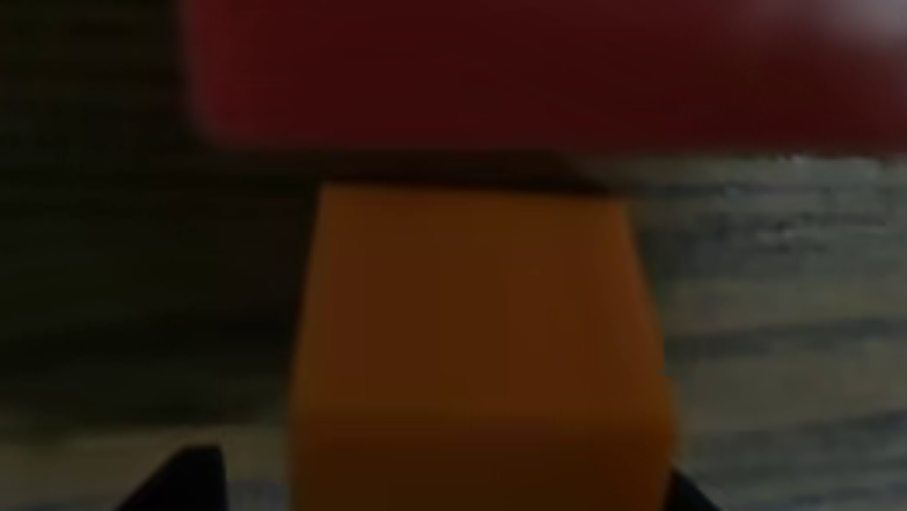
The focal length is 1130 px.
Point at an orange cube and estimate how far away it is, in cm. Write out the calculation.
Position in the image: (484, 404)
Opposite edges: (292, 418), (674, 433)
Size in the image = √((674 - 292)² + (433 - 418)²) = 382 px
True size ≈ 2.6 cm
Distance = focal length × true size / size in the image = 1130 × 2.6 / 382 = 7.7 cm
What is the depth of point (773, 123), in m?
0.084
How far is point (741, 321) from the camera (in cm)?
10.0
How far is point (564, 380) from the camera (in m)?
0.079
